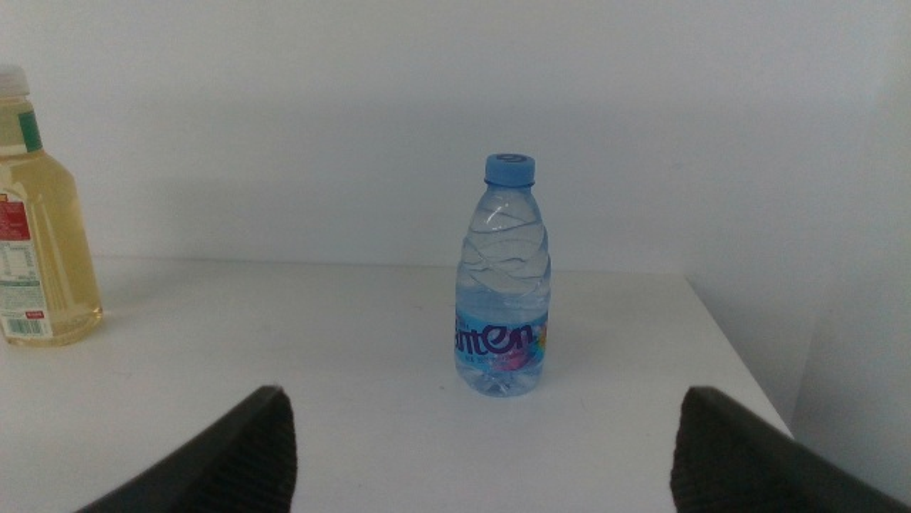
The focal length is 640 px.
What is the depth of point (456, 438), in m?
0.42
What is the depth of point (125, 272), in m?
0.65
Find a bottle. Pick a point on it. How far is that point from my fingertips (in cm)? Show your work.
Where the fingertips would meet: at (491, 427), depth ≈ 11.9 cm
Bottle: at (504, 265), depth ≈ 42.8 cm
Ahead = object depth - fingertip depth = 42.8 - 11.9 = 30.9 cm
Right of the fingertips ≈ 2.6 cm
Down from the fingertips ≈ -2.5 cm
Total distance = √(ahead² + right² + down²) = √(30.9² + 2.6² + (-2.5)²) = 31.1 cm
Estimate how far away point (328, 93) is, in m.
0.61
